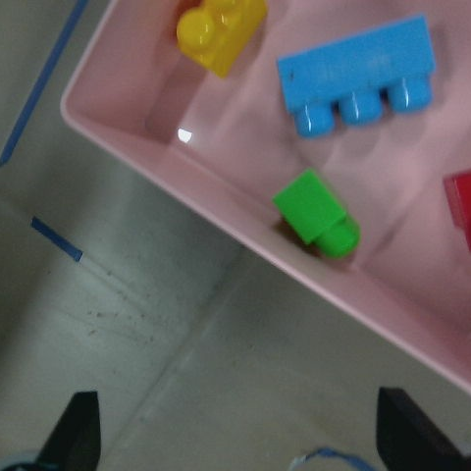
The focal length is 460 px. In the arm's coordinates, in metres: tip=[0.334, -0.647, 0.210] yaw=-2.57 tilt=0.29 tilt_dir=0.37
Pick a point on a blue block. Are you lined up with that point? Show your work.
Blue block: pixel (347, 73)
Where the gripper would land: (292, 292)
Error right in the picture ≈ 0.042 m
Error up in the picture ≈ 0.154 m
Picture right, in the arm's axes = (cos(yaw), sin(yaw)) = (cos(-2.57), sin(-2.57)) = (-0.841, -0.541)
Picture up, in the arm's axes = (-sin(yaw), cos(yaw)) = (0.541, -0.841)
Move = error right × picture right + error up × picture up = 0.042 × (-0.841, -0.541) + 0.154 × (0.541, -0.841) = (0.048, -0.152) m
Target = tip + move = (0.334, -0.647) + (0.048, -0.152) = (0.382, -0.799) m
Distance to move = √(0.048² + (-0.152)²) = 0.159 m
Lined up (within 0.02 m)? 0.159 ≥ 0.02, so no
